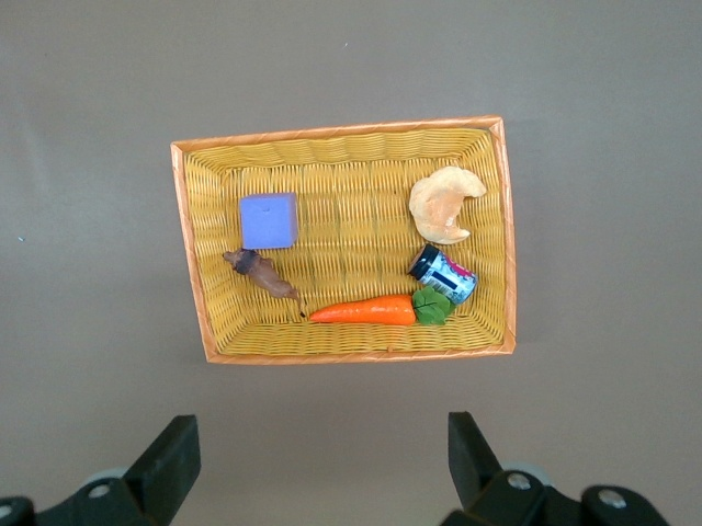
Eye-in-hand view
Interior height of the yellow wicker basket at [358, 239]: 0.065 meters
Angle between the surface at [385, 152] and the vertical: 26°
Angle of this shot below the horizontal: 81°
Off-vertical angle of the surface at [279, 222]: 87°
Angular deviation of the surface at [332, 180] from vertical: 87°
